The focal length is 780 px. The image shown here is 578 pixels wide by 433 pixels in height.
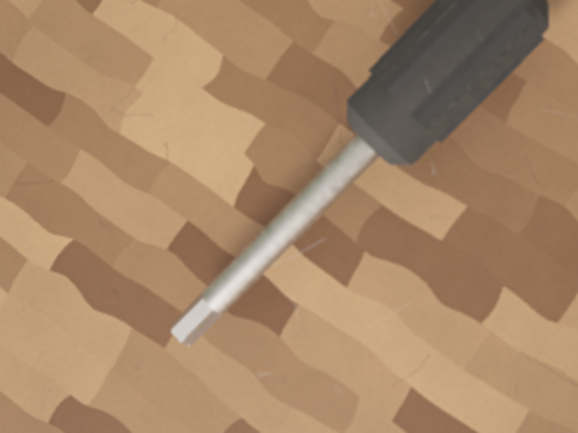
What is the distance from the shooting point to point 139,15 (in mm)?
180

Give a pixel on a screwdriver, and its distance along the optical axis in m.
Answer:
[401,110], 0.144 m

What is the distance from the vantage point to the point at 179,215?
0.583ft

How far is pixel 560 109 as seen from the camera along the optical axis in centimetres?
15.3

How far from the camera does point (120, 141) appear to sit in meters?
0.18

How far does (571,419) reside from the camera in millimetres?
153

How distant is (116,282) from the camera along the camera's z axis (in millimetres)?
182

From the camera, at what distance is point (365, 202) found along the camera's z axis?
6.50 inches

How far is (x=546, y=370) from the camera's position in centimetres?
15.4
